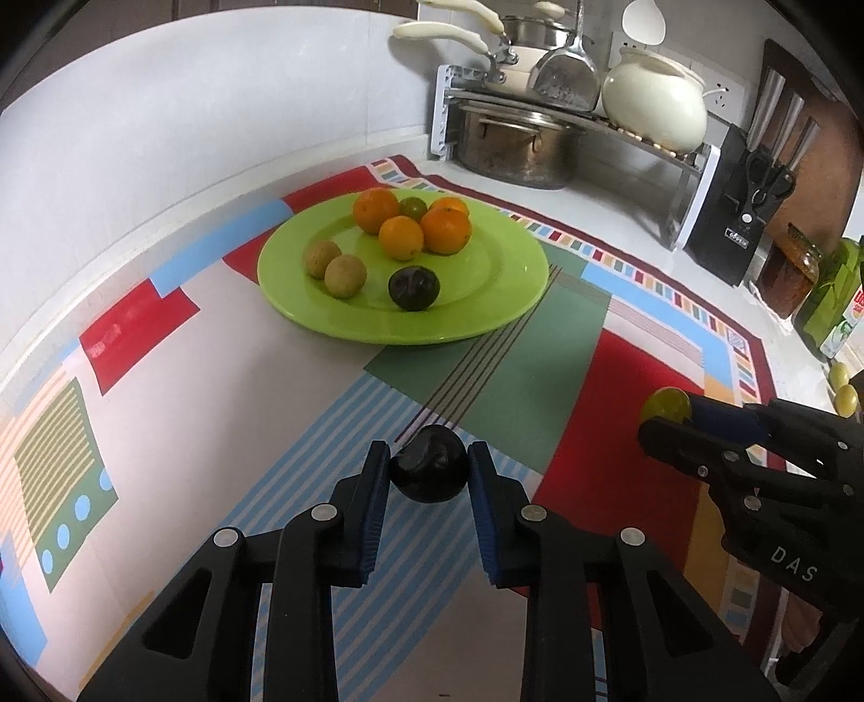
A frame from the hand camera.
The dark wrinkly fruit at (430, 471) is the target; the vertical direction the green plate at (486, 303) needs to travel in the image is down.
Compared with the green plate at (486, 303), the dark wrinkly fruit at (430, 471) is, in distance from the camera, closer.
